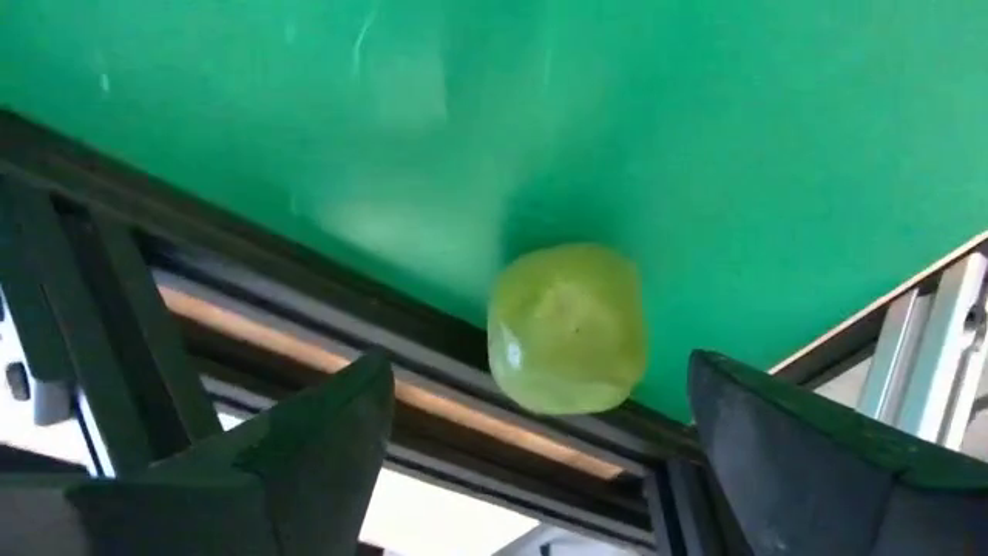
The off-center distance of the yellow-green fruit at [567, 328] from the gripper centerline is 0.7 cm right.
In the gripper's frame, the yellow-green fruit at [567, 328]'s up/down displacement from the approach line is 0.1 cm up.
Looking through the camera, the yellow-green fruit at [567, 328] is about 12.8 cm away.
